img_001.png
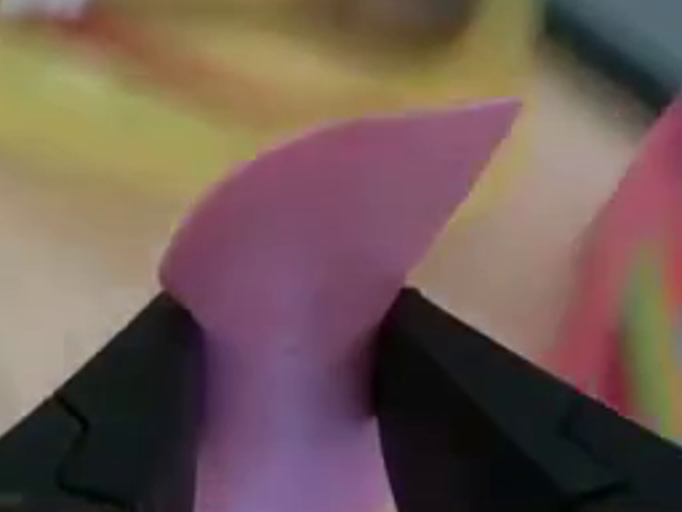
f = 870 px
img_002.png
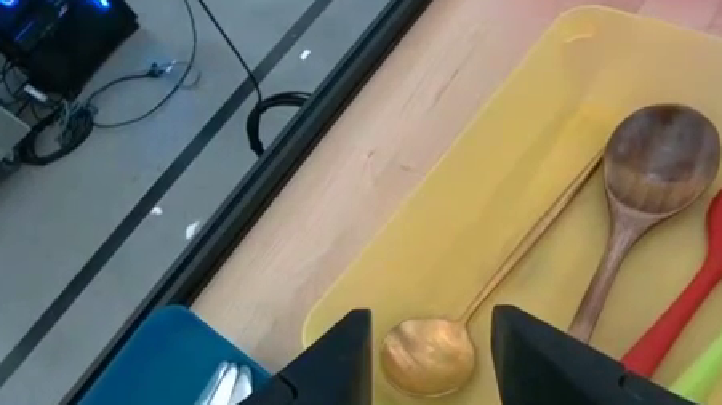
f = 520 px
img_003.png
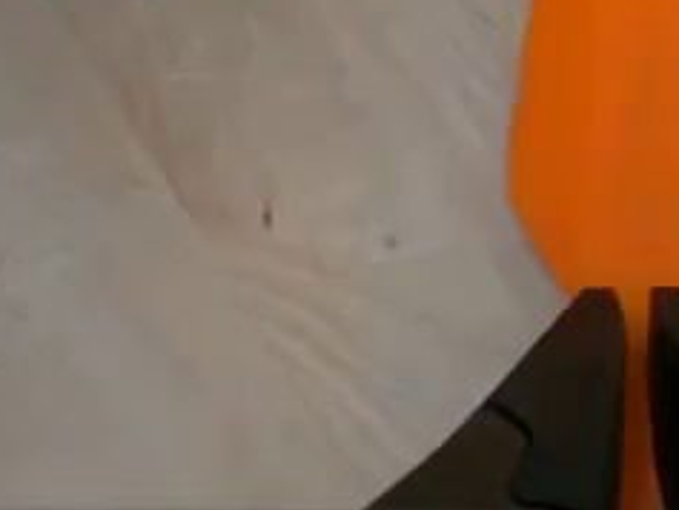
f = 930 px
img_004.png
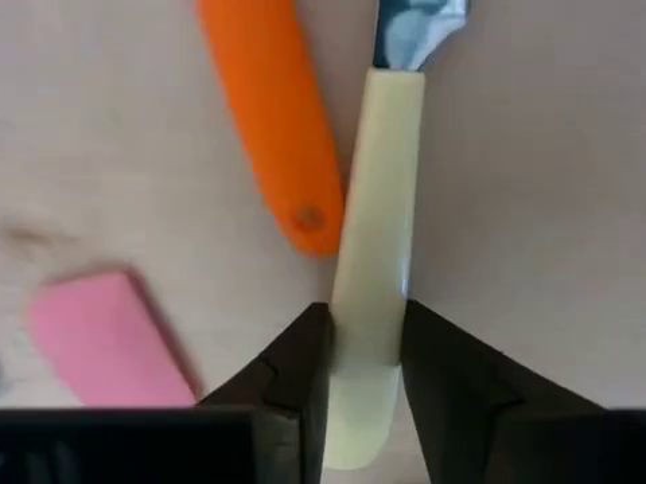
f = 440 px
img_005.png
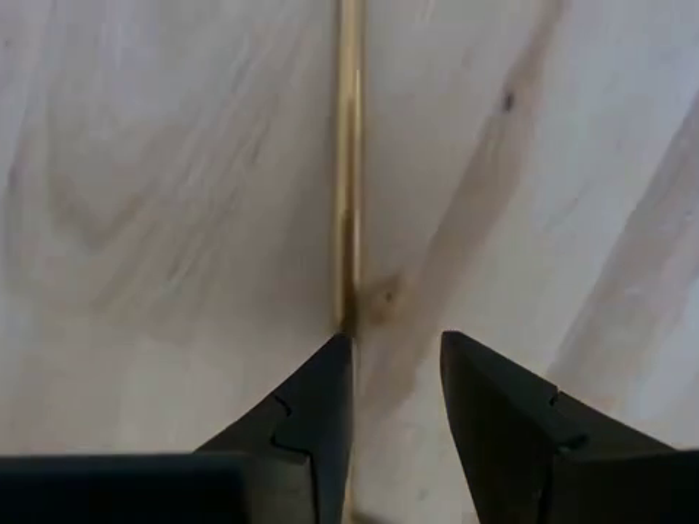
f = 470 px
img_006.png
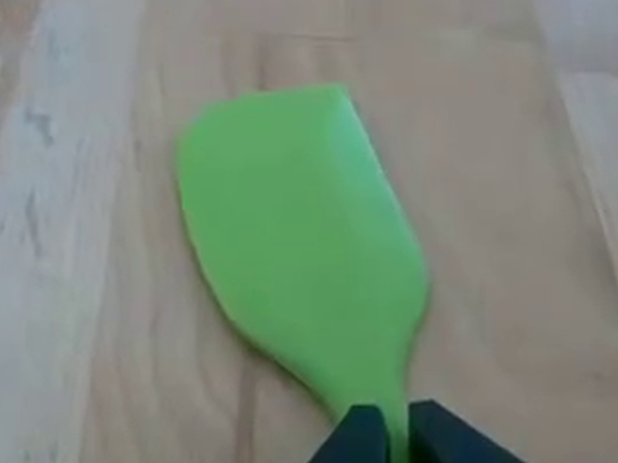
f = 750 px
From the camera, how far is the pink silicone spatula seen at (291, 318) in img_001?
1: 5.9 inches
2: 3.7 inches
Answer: 2: 3.7 inches
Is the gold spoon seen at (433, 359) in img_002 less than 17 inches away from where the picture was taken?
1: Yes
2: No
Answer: 1: Yes
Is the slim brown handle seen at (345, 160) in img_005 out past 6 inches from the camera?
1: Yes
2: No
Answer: 2: No
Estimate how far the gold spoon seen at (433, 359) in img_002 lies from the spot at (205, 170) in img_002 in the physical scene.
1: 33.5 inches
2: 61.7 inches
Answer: 2: 61.7 inches
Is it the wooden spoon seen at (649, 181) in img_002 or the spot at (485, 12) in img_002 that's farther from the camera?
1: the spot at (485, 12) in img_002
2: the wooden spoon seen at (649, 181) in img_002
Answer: 1: the spot at (485, 12) in img_002
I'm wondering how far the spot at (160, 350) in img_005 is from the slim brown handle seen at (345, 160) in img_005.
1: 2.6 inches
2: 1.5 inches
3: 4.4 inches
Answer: 1: 2.6 inches
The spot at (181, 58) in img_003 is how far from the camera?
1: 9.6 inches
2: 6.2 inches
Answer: 2: 6.2 inches
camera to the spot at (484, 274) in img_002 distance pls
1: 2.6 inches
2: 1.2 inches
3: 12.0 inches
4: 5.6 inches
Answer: 3: 12.0 inches
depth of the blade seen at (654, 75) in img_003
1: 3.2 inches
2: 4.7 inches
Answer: 2: 4.7 inches
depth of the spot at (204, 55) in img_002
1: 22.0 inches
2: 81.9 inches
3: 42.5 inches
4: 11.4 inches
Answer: 2: 81.9 inches
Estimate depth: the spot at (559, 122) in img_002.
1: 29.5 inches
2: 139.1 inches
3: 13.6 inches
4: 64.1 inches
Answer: 3: 13.6 inches
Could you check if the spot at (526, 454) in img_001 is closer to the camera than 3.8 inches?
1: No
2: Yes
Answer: 2: Yes
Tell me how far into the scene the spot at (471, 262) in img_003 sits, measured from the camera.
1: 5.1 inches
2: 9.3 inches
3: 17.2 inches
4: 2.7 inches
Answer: 1: 5.1 inches
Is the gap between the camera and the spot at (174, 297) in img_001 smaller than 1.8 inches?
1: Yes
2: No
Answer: 2: No
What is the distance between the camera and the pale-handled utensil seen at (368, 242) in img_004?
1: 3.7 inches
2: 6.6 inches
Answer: 1: 3.7 inches
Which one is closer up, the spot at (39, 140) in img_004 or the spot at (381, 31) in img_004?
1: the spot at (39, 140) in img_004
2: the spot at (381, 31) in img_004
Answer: 2: the spot at (381, 31) in img_004
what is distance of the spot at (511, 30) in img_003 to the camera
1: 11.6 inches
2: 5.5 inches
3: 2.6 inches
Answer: 2: 5.5 inches
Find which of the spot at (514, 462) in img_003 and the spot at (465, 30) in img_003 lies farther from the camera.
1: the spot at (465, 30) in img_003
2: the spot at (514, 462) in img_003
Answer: 1: the spot at (465, 30) in img_003
